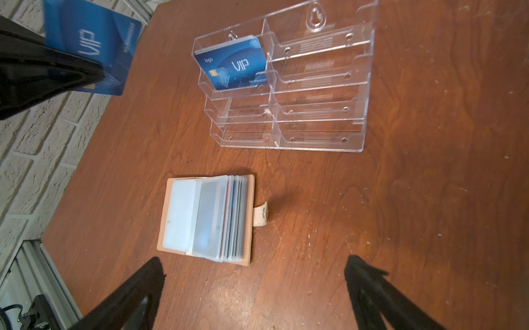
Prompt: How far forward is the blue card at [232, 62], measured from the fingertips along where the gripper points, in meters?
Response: 0.186

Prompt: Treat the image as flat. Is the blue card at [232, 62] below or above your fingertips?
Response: above

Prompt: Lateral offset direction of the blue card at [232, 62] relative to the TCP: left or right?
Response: left

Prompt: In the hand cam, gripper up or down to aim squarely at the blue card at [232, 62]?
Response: up

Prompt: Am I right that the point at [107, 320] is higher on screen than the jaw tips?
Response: no

